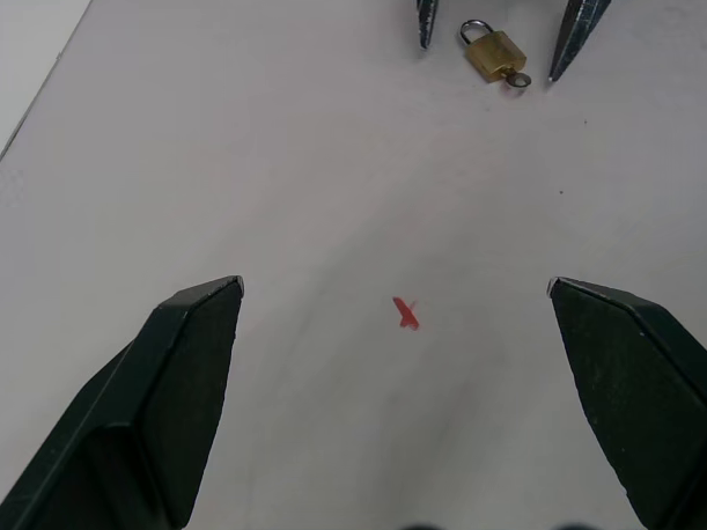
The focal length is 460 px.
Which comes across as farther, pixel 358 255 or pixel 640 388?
pixel 358 255

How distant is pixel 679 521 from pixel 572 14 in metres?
0.22

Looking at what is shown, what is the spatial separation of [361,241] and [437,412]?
0.256ft

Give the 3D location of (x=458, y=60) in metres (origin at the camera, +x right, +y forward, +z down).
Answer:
(0.055, 0.235, -0.106)

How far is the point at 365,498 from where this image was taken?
15.0 cm

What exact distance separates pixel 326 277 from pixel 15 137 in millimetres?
198

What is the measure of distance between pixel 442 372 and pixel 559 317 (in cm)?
7.5

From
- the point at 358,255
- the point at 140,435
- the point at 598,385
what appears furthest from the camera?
the point at 358,255

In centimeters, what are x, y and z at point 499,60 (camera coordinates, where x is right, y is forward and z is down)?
(7.3, 22.6, -10.2)

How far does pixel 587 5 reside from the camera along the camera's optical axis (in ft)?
0.66

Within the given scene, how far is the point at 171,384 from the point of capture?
0.217ft

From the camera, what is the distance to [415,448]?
0.15 meters

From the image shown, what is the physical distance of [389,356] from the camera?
0.576 feet

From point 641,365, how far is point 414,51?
0.698 feet

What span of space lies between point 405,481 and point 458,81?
18.7 centimetres

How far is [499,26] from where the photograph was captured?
242 mm

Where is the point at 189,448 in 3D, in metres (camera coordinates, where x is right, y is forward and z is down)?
(-0.026, 0.072, 0.029)

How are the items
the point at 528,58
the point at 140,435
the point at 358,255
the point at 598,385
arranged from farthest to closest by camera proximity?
1. the point at 528,58
2. the point at 358,255
3. the point at 598,385
4. the point at 140,435

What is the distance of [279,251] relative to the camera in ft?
0.65

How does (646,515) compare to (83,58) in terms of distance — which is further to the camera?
(83,58)

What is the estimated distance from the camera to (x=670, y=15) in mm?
234

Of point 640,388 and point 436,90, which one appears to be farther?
point 436,90

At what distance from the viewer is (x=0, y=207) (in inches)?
8.98
